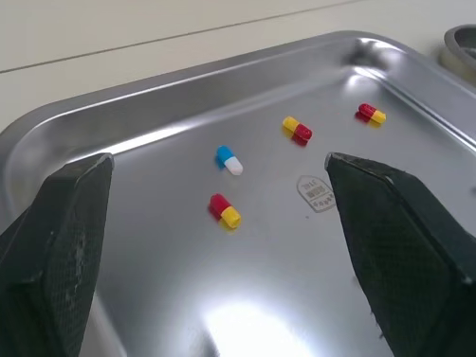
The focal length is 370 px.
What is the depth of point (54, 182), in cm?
7.5
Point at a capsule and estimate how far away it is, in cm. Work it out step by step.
Position in the image: (374, 115)
Opposite edges: (359, 106), (384, 121)
Size in the image = sqrt((384 - 359)**2 + (121 - 106)**2) = 29 px
Actual size ~ 2.0 cm
Distance = focal length * actual size / size in the image = 370 * 2.0 / 29 = 25.5 cm
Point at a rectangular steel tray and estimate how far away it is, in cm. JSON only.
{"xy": [189, 288], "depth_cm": 16.3}
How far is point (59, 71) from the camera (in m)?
0.255
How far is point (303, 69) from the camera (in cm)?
28.7
